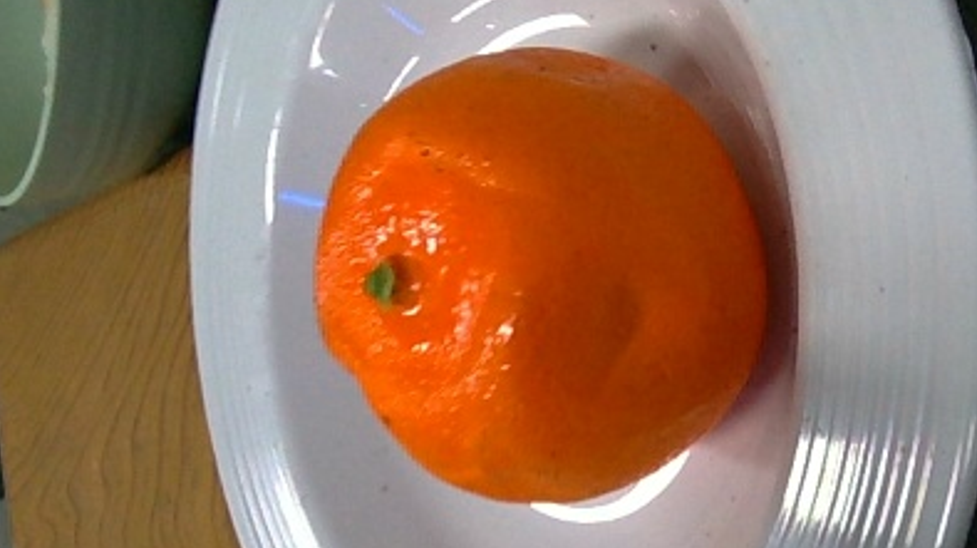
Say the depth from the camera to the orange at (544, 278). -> It's 0.132 meters away.
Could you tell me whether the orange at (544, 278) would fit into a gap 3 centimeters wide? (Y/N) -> N
